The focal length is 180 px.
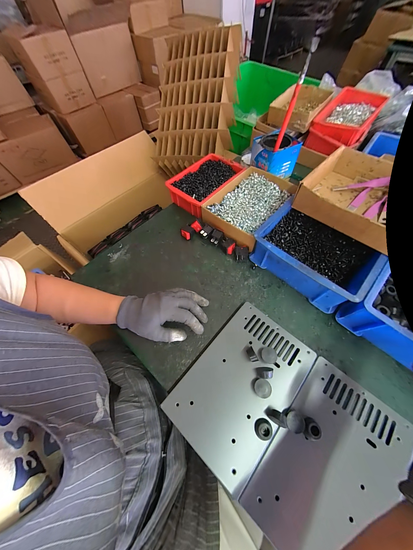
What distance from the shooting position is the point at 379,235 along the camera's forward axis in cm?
29.7

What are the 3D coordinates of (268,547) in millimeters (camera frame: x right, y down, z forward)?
(112, 498, 325)

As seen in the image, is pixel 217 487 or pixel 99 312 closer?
pixel 99 312

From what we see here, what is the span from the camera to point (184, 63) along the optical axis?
0.69 m

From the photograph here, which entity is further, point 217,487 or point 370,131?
point 370,131

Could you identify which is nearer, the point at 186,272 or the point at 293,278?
the point at 293,278

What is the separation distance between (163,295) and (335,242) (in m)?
0.38

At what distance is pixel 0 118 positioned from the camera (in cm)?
156.7

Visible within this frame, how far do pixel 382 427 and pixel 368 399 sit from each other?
33 mm

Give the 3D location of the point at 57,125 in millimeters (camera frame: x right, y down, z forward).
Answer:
(-1444, -1450, 1721)

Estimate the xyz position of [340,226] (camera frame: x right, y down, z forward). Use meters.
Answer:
(0.252, -0.092, 0.333)

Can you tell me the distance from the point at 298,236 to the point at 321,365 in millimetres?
257

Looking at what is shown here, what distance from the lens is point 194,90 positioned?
689mm

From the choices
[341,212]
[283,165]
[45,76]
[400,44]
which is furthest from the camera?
[45,76]

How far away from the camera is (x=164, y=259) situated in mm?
426

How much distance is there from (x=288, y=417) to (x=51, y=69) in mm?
2579

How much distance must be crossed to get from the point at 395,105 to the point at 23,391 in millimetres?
1096

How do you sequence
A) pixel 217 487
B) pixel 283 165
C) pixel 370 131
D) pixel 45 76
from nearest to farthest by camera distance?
pixel 217 487
pixel 283 165
pixel 370 131
pixel 45 76

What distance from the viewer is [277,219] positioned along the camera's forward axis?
37.2 cm

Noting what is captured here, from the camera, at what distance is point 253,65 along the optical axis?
94.4cm

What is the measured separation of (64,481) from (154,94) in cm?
261.0

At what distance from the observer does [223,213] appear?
44.9 cm

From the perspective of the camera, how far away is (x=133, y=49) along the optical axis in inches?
66.09
